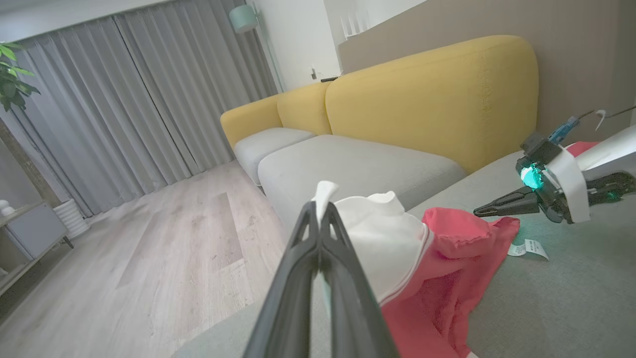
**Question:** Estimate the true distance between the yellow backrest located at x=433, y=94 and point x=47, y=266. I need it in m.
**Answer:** 3.03 m

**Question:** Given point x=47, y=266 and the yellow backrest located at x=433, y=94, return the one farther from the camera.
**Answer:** point x=47, y=266

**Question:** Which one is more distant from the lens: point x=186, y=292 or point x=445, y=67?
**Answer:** point x=186, y=292

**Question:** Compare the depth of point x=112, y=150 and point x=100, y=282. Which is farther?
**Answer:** point x=112, y=150

